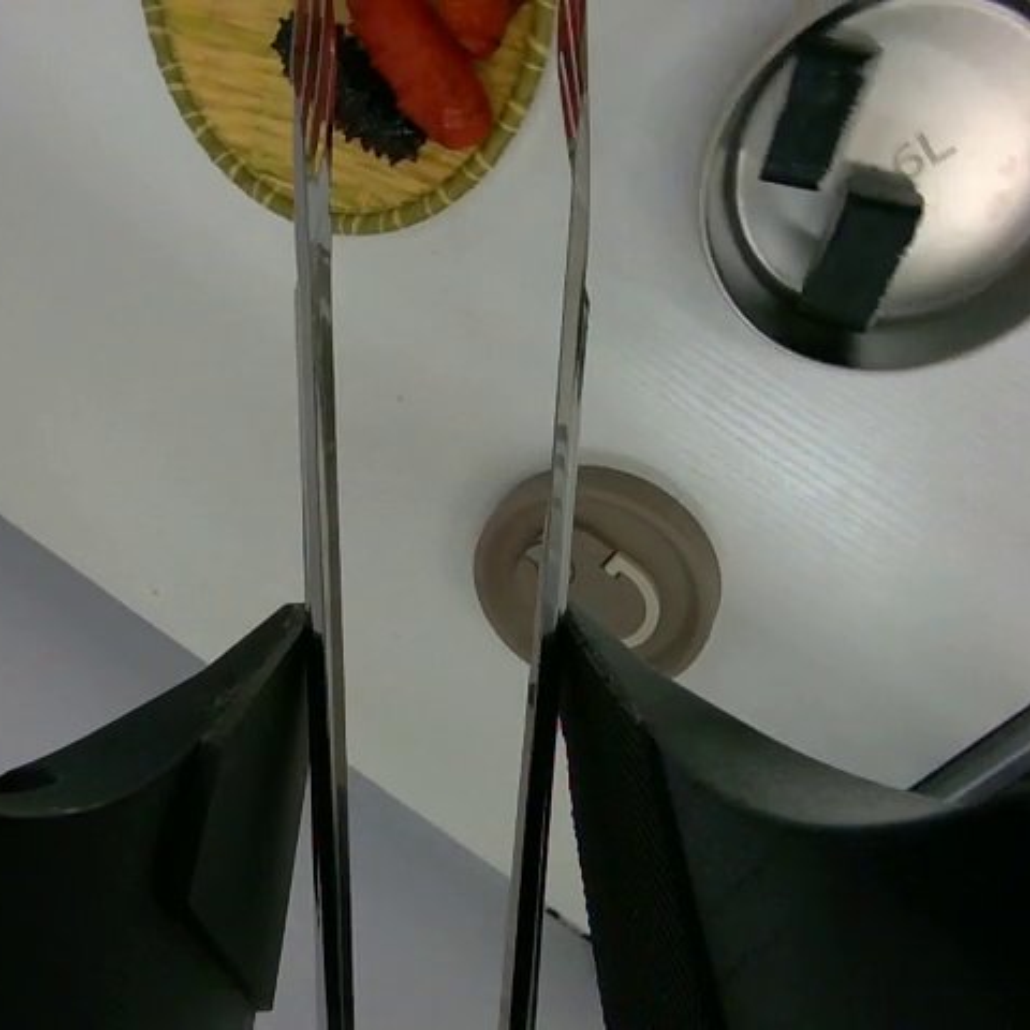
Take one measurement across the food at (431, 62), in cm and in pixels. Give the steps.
Real size ≈ 2.8 cm
Edges: (392, 87), (459, 45)
Apparent size = √((459 − 392)² + (87 − 45)²) = 79 px
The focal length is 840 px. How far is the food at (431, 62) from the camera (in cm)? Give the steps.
Distance from the camera = focal length × real size / apparent size = 840 × 2.8 / 79 = 29.8 cm
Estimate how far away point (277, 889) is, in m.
0.12
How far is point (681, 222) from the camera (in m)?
0.32
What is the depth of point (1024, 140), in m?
0.26
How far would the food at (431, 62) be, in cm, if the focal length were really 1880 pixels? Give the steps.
Distance from the camera = focal length × real size / apparent size = 1880 × 2.8 / 79 = 66.6 cm
